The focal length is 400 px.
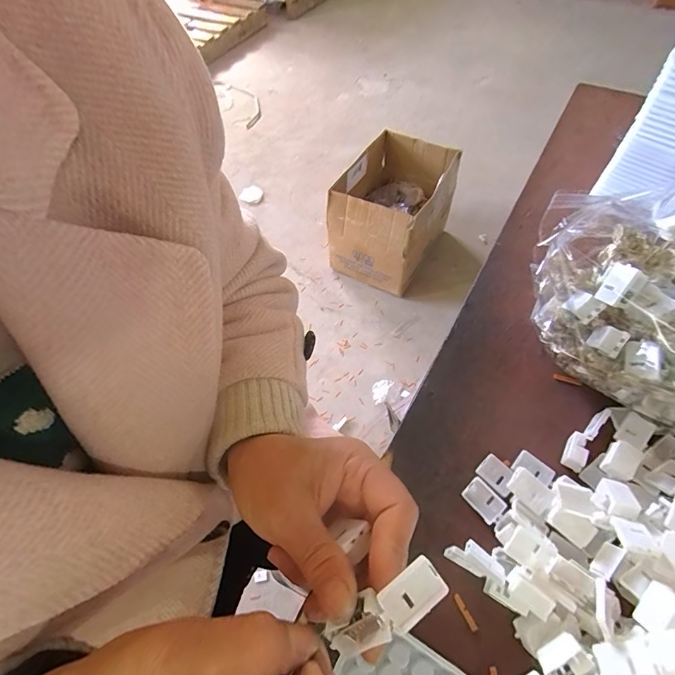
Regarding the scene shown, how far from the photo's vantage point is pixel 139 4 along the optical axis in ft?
0.62

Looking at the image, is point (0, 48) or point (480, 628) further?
point (480, 628)

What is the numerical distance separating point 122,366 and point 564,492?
280mm

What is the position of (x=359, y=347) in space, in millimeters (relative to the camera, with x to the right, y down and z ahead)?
(68, 31, 1217)

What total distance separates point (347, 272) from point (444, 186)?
1.302 feet

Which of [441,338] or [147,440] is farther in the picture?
[441,338]

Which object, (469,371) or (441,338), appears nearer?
(469,371)

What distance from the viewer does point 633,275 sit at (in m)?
0.26

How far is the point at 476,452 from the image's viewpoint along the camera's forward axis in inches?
12.28

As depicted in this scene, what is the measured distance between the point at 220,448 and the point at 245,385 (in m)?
0.05

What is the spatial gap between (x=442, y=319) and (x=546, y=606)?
1.07 metres

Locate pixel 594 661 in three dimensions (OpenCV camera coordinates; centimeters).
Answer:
(14.3, 18.1, 22.2)

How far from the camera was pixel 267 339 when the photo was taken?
0.31 m

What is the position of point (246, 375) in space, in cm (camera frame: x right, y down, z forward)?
(-6.4, 2.7, 28.2)

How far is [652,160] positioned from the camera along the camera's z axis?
39.7 centimetres

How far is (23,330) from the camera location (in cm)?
16.2

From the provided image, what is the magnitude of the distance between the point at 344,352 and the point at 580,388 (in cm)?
89.2

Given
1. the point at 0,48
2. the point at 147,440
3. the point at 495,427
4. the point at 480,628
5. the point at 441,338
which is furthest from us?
the point at 441,338

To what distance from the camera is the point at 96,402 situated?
0.626 feet

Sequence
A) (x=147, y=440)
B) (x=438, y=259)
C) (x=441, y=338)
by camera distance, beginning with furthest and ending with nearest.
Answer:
1. (x=438, y=259)
2. (x=441, y=338)
3. (x=147, y=440)

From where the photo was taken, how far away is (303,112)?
1.93 metres

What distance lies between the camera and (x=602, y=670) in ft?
0.71

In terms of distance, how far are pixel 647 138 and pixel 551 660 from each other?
0.45 metres
